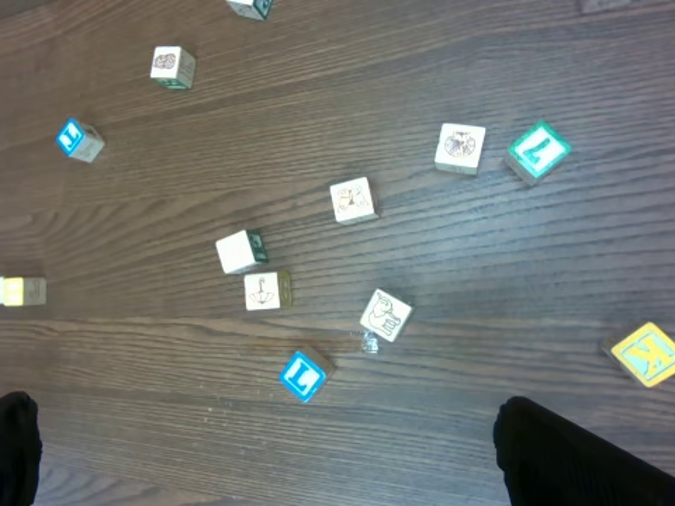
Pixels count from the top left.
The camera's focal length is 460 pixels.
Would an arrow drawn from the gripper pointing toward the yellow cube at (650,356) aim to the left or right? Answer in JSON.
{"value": "right"}

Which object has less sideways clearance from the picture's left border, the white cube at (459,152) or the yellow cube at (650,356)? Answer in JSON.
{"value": "the white cube"}

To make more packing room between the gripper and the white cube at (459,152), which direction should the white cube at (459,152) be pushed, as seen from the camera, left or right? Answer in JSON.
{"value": "right"}

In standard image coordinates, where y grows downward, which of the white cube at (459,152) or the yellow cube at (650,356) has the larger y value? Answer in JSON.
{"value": "the yellow cube"}

